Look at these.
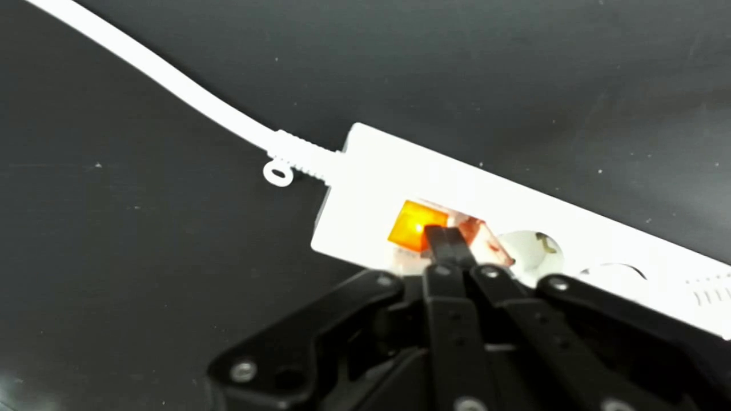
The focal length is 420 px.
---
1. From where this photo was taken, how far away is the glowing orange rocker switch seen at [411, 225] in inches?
6.6
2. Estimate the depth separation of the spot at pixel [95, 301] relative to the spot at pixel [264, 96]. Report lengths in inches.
2.2
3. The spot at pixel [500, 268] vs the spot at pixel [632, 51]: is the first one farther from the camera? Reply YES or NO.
NO
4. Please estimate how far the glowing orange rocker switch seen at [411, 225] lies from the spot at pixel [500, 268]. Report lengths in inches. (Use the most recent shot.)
1.8
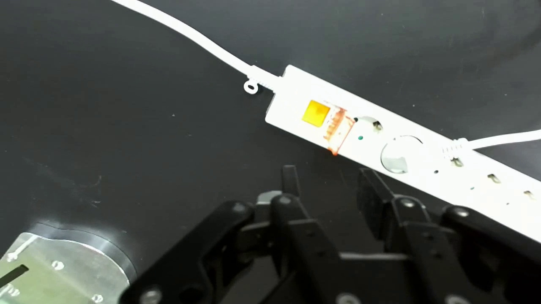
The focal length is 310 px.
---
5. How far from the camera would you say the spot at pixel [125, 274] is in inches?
16.0
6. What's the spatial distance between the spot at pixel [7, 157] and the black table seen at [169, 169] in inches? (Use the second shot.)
7.5
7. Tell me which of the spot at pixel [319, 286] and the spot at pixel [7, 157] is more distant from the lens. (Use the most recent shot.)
spot at pixel [7, 157]
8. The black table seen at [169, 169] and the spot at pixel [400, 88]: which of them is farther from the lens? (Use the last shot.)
black table seen at [169, 169]
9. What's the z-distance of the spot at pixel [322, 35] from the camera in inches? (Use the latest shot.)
11.0
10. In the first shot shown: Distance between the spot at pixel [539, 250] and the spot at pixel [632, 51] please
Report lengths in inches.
3.6
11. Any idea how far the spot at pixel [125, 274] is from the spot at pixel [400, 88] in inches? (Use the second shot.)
15.7
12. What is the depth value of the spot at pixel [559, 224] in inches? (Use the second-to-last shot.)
7.0
